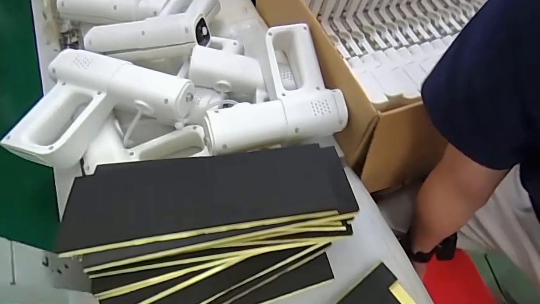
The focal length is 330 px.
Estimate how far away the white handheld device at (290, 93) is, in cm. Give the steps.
Opposite edges: (204, 118), (347, 118)
True size ≈ 21.7 cm
Apparent size = 347 − 204 = 143 px
Distance = focal length × true size ÷ apparent size = 330 × 21.7 ÷ 143 = 50.1 cm
